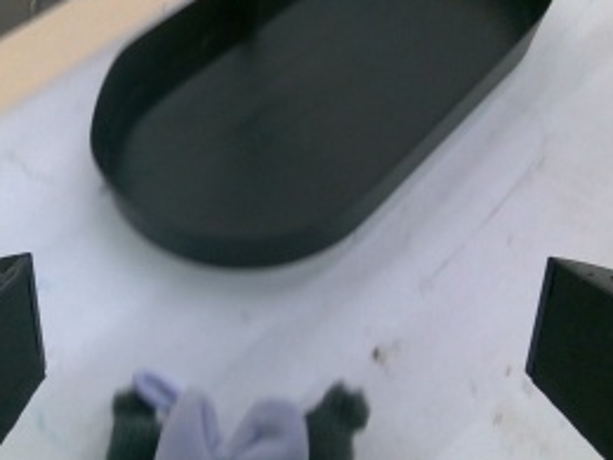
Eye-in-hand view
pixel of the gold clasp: Not in frame.
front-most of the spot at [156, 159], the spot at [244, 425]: The spot at [244, 425].
